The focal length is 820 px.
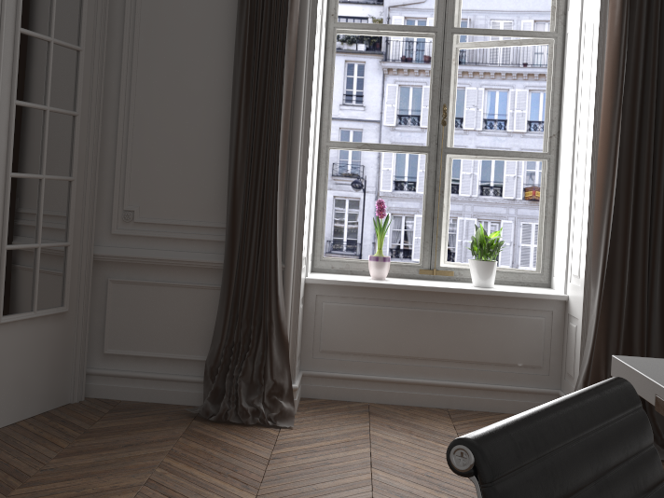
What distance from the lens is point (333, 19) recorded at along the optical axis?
4988 millimetres

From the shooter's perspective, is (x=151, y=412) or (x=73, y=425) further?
(x=151, y=412)

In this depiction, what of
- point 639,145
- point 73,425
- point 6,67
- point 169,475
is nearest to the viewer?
point 169,475

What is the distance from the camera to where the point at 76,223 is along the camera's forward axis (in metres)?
4.24

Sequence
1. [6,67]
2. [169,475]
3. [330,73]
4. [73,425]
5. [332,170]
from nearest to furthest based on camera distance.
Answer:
[169,475] → [6,67] → [73,425] → [330,73] → [332,170]

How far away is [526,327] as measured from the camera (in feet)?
15.6

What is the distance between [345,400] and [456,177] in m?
3.62

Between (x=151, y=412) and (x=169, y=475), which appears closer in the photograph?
(x=169, y=475)

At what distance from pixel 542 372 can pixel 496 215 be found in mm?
3279

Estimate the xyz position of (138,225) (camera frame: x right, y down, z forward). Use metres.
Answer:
(-1.05, -0.13, 4.44)

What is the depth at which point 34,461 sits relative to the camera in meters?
3.42

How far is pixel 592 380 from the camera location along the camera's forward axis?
427 cm

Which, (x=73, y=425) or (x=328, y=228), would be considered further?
(x=328, y=228)

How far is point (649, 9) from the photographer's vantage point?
4.20 metres

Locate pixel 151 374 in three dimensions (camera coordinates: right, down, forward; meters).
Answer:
(-0.97, 0.67, 4.45)

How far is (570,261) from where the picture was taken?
4.67 meters

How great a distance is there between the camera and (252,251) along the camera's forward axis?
4.33m

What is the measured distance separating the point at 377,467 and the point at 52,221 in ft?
6.41

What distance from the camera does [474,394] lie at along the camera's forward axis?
15.6ft

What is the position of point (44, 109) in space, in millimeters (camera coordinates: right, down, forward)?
(-1383, -669, 3883)

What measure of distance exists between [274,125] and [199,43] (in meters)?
0.63

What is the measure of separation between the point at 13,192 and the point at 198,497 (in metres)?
1.64

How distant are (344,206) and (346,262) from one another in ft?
9.44
